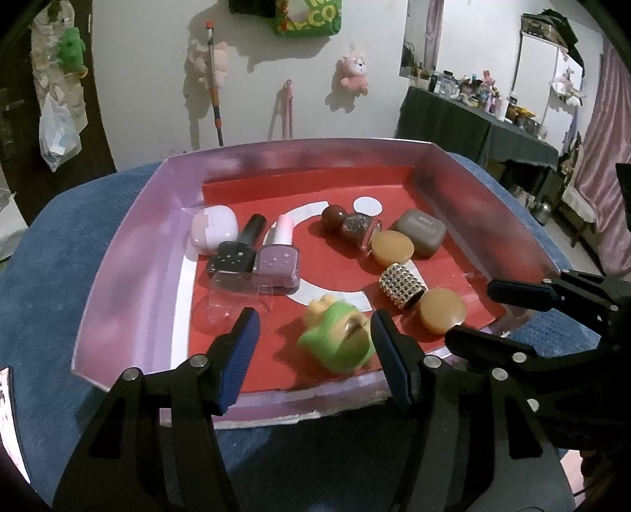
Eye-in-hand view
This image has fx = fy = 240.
Query: Is point x=457, y=361 in front of the green toy located at x=335, y=343, as seen from the camera?
[A] No
[B] Yes
Result: A
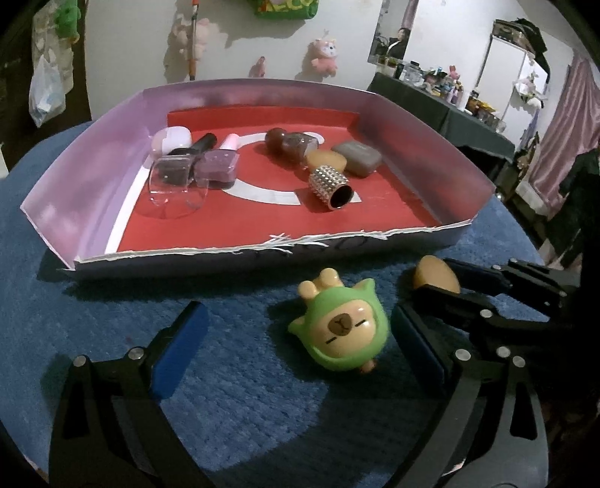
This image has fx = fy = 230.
Query: Is point x=366, y=73 in front of the green toy located at x=339, y=330, as seen from the camera?
[A] Yes
[B] No
Result: B
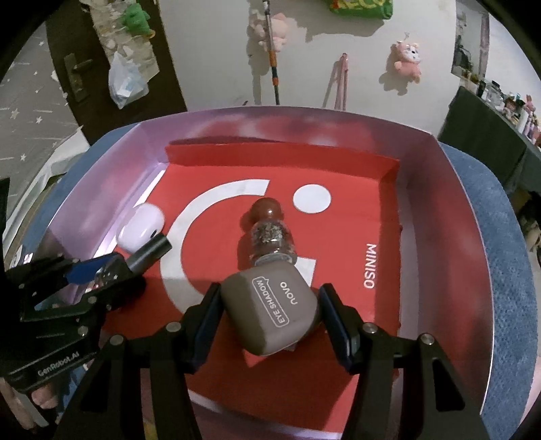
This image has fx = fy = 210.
Query: Is point x=282, y=299 in front of point x=423, y=193, as seen from the camera?
[A] No
[B] Yes
Result: B
